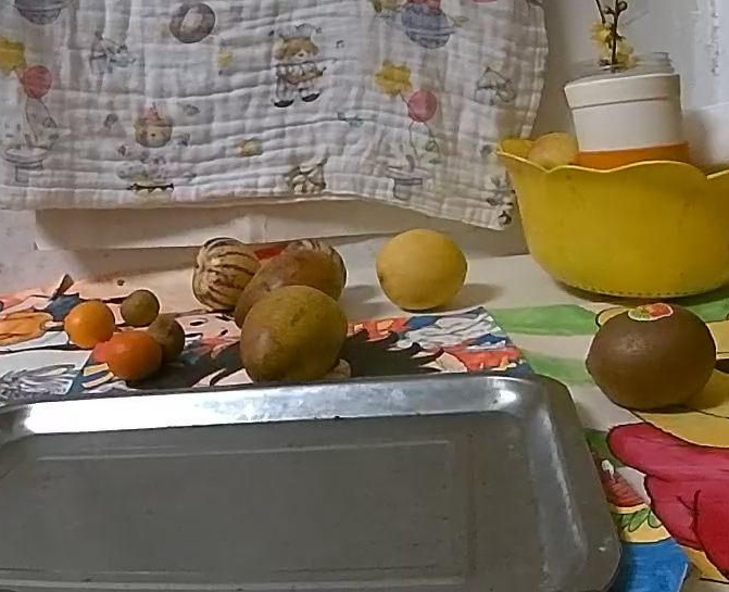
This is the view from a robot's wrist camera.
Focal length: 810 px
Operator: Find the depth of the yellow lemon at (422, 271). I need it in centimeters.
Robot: 54.6 centimeters.
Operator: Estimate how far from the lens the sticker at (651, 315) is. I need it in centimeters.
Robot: 36.8 centimeters.
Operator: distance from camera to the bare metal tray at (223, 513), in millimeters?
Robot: 311 millimeters.
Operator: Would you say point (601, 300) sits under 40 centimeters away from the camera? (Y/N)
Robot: N.
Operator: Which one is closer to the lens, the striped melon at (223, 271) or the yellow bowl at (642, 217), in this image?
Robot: The yellow bowl.
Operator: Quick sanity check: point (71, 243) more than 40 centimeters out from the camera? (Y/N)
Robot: Y.
